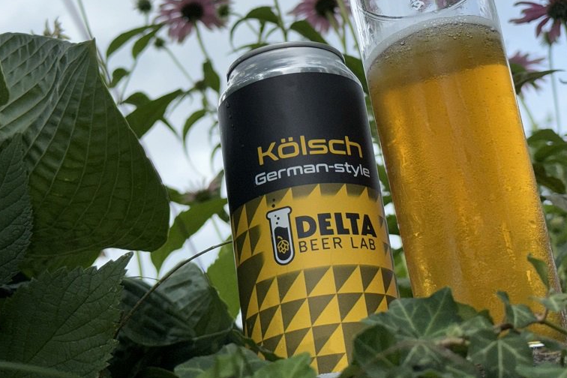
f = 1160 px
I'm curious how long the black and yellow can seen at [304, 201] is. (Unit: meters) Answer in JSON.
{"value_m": 0.148}

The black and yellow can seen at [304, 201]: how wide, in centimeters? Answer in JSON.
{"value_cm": 6.8}

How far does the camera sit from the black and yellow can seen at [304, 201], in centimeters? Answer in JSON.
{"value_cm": 51.1}

